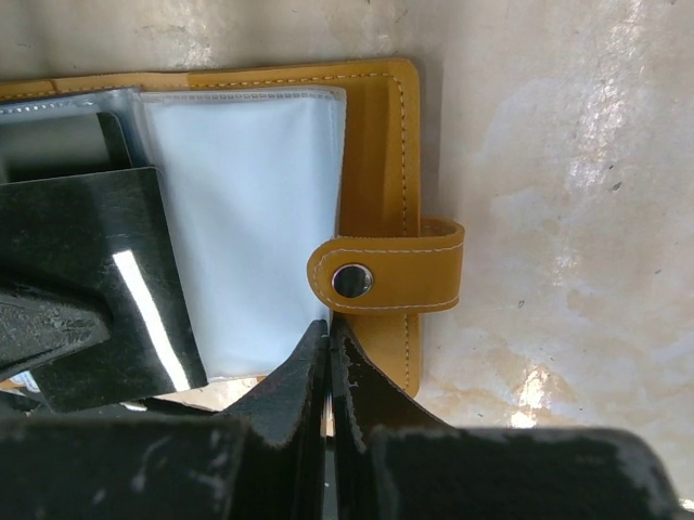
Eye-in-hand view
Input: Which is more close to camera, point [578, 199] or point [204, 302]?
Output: Point [578, 199]
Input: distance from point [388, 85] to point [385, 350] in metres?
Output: 0.078 m
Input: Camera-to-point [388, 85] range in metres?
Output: 0.114 m
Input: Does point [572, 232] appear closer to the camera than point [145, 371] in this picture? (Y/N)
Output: Y
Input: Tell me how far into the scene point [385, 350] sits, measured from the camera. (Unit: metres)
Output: 0.146 m
